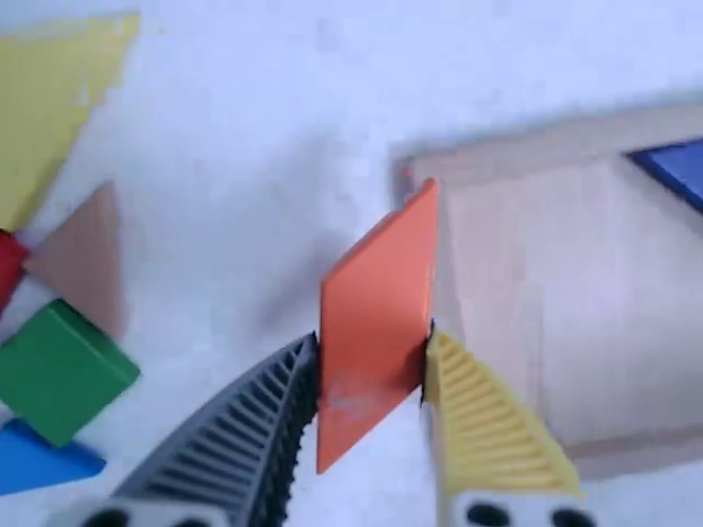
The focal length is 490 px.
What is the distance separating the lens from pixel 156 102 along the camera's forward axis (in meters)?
0.14

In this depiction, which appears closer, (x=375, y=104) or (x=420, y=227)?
(x=420, y=227)

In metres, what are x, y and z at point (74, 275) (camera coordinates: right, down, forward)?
(-0.080, 0.003, 0.144)

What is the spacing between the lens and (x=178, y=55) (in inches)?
5.45

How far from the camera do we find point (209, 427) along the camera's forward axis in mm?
91

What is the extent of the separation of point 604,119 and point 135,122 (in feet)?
0.43

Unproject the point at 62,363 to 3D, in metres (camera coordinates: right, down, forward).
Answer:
(-0.088, 0.030, 0.151)

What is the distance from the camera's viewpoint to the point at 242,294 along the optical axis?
0.515 feet

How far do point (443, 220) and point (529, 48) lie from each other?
5.3cm

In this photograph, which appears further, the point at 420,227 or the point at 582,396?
the point at 582,396

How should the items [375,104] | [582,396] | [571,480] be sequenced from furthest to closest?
[582,396], [375,104], [571,480]

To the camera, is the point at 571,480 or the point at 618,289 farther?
the point at 618,289

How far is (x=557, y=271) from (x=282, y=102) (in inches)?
3.89

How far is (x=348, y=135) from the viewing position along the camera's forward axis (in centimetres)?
14.5

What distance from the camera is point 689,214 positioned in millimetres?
153

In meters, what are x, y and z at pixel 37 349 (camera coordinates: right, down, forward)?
(-0.094, 0.025, 0.150)

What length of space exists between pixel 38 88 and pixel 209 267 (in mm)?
65

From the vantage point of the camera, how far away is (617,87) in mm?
144

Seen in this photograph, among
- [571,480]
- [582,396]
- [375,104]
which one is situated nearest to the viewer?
[571,480]

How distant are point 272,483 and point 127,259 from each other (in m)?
0.10

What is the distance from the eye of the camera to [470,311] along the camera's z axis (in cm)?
15.9

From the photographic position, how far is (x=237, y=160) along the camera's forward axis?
0.15 m
